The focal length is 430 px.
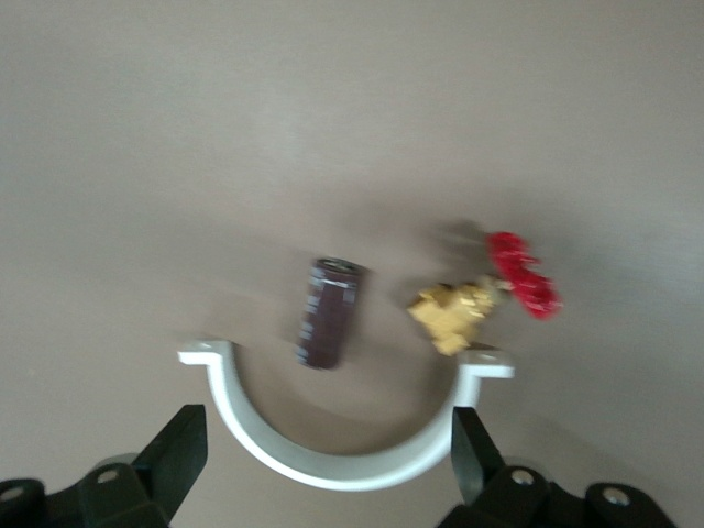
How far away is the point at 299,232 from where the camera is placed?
262mm

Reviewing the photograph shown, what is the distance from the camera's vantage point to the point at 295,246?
26.5cm

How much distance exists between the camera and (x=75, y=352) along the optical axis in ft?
0.982

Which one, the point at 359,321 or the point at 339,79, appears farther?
the point at 359,321

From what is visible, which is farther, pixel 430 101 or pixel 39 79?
pixel 39 79

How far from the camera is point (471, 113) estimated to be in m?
0.237

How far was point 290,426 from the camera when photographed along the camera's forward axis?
0.956 feet

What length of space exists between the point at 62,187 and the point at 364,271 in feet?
0.668

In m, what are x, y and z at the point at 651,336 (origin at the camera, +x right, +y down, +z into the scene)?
(0.176, 0.040, 0.251)

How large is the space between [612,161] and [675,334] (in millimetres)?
110

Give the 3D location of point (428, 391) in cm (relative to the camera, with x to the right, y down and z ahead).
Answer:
(4.7, 7.9, 27.4)

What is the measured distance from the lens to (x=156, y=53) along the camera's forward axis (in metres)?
0.250

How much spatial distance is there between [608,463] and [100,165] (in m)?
0.375

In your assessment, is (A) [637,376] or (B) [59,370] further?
(B) [59,370]

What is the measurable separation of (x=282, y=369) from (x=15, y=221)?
0.669 ft

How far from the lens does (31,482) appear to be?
0.334 ft

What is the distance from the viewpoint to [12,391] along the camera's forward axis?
31.2 centimetres

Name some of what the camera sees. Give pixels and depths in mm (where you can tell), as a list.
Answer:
- dark brown cylinder (330, 311): 249 mm
- white plastic half-ring clamp (343, 472)
